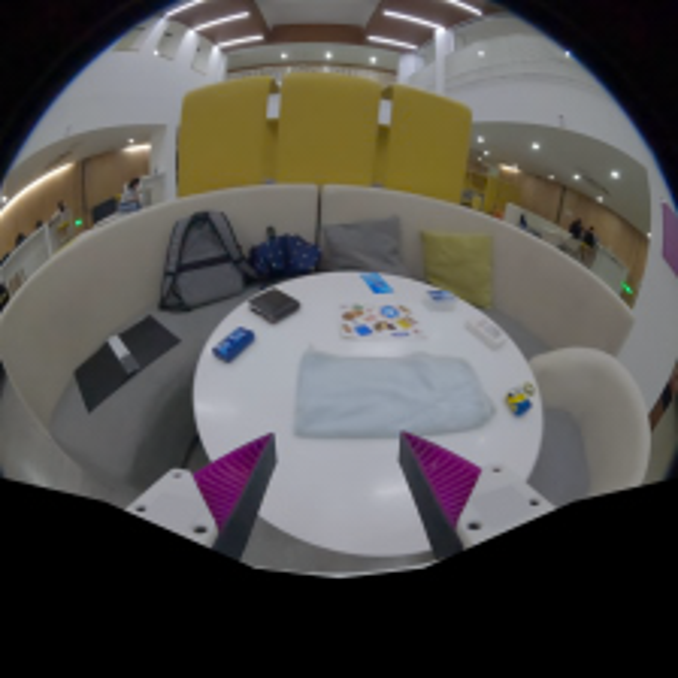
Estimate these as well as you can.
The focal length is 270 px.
How far from the camera would you say point column 391, row 161 is? I need it in cm. About 129.0 cm.
Can you tell how far point column 310, row 440 is from the camera? I need it in cm. Maybe 41.0 cm.
closer to camera: point column 152, row 443 or point column 276, row 482? It's point column 276, row 482.
Say how far point column 331, row 358 is from point column 276, row 482. I need it in cm. It comes to 28.6 cm.
Depth of point column 510, row 204 from the viewer? I need it in cm. Point column 510, row 204 sits about 525.7 cm away.
Find the distance between point column 331, row 358 and the camera. I need it in cm. The depth is 55.9 cm.
